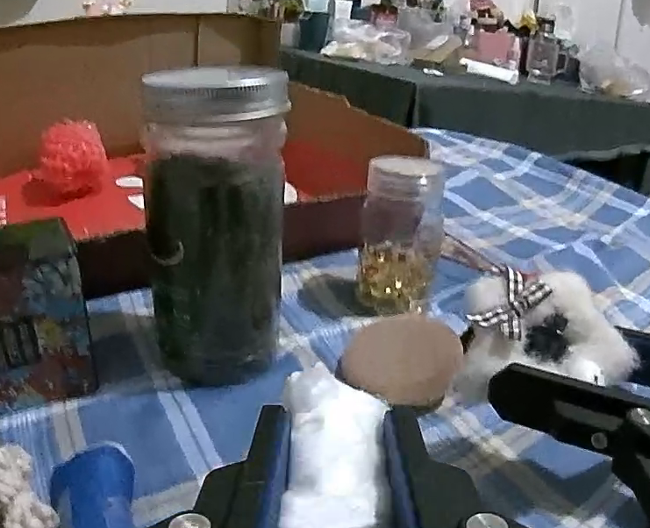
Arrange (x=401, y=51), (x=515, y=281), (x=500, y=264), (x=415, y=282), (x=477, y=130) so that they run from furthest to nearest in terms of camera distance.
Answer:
(x=401, y=51)
(x=477, y=130)
(x=500, y=264)
(x=415, y=282)
(x=515, y=281)

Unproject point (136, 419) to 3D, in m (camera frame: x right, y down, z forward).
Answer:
(-0.076, 0.062, 0.201)

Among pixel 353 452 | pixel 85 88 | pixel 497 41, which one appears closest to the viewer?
pixel 353 452

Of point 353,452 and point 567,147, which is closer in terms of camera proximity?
point 353,452

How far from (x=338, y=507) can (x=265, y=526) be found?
0.059ft

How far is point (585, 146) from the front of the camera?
4.405 feet

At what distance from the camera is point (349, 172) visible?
424mm

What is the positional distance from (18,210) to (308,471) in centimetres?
35.7

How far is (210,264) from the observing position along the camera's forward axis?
0.663 feet

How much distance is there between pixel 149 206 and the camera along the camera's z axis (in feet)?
0.664

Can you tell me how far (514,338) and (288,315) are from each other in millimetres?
141

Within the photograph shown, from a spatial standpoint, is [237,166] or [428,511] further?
[237,166]

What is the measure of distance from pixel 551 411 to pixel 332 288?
0.181m

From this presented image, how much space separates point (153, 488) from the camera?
6.79 inches

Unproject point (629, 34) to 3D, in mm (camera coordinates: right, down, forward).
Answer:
(1130, -871, 1666)

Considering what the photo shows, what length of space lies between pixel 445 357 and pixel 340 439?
0.438 feet

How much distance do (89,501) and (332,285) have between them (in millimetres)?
194

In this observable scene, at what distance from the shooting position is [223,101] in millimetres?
175

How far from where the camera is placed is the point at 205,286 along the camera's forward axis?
0.206m

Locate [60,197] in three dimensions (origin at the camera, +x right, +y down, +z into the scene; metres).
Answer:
(-0.208, -0.053, 0.388)

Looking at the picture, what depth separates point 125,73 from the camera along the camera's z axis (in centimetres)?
46.0

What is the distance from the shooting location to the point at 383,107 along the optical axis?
40.69 inches

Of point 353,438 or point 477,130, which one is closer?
point 353,438
